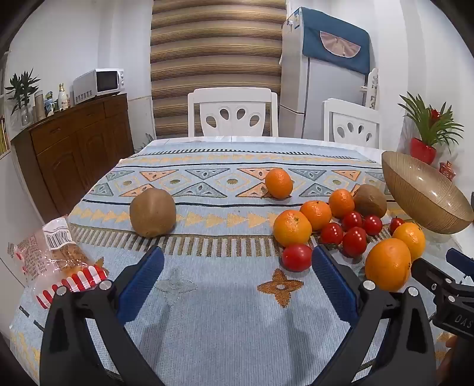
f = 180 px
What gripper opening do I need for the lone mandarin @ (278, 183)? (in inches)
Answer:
Close to 1.5 in.
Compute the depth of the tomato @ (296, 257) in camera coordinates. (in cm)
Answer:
Maybe 15.8 cm.
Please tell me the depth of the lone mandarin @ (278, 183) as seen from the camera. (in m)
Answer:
Depth: 0.254 m.
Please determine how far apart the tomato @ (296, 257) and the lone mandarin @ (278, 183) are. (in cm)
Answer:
About 12.2 cm apart.
